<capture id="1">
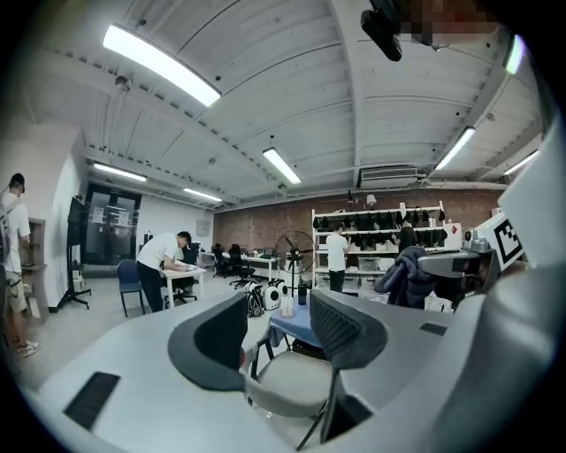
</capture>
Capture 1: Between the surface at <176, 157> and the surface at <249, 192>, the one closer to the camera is the surface at <176, 157>.
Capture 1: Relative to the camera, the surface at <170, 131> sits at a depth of 1.51m.
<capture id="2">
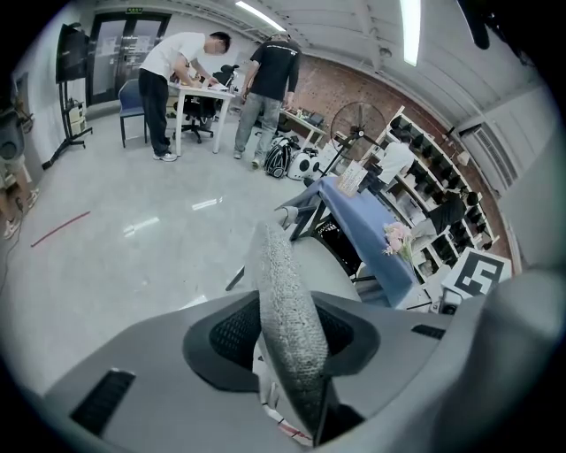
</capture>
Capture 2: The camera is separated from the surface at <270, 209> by 1.29m.
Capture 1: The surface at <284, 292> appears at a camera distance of 2.46m.
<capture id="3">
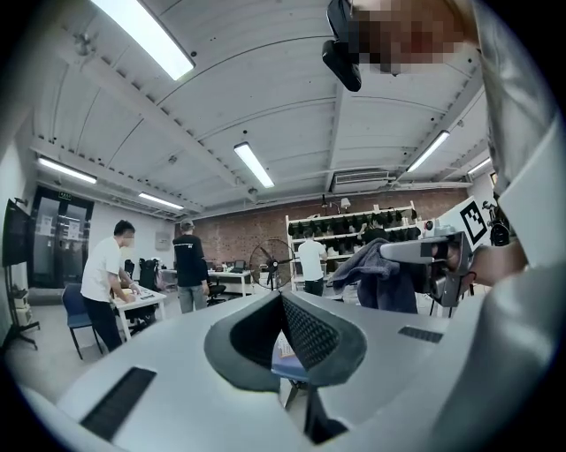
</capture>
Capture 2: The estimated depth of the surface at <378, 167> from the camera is 0.60m.
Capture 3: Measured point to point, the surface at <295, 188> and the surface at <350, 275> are 3.57m apart.
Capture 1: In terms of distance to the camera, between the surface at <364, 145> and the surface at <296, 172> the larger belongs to the surface at <296, 172>.
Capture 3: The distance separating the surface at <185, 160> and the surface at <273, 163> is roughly 1.66m.
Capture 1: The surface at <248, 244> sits 4.67m from the camera.
